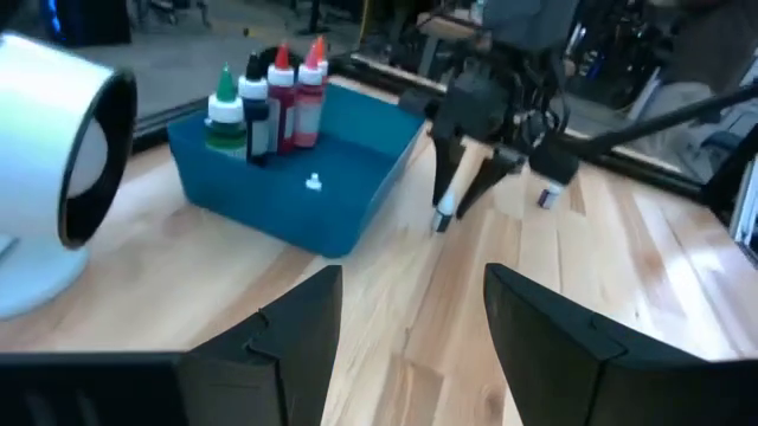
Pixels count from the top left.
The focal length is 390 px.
In the wrist camera image, what side-to-side and up-down translation aligns the tool tip with the white cap at (280, 76)? Say it as you would aloud.
Answer:
left: twelve centimetres / up: six centimetres
Before grasping the blue tray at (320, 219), should you move the gripper right? (Y/N)
Answer:
N
